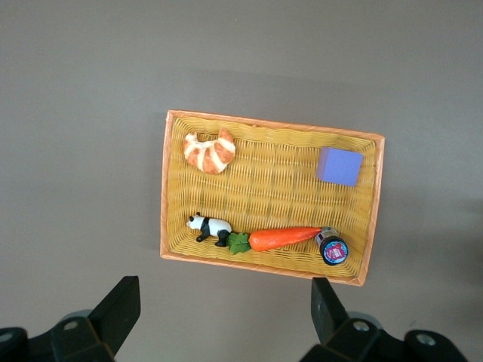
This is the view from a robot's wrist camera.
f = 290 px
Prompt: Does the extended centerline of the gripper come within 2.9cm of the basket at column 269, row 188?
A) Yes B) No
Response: B

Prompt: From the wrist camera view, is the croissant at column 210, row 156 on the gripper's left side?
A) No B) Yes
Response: B

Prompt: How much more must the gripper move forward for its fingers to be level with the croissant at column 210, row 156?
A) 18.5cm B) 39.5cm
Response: B

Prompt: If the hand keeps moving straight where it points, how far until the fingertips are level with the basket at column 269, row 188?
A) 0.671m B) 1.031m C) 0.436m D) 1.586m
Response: C

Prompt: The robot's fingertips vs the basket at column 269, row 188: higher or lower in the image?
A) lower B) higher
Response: A

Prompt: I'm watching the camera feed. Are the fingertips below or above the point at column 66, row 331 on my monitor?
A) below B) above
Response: B

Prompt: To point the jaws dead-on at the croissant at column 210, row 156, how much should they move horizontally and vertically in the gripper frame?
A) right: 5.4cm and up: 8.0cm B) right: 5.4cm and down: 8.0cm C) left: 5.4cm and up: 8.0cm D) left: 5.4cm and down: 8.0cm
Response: C

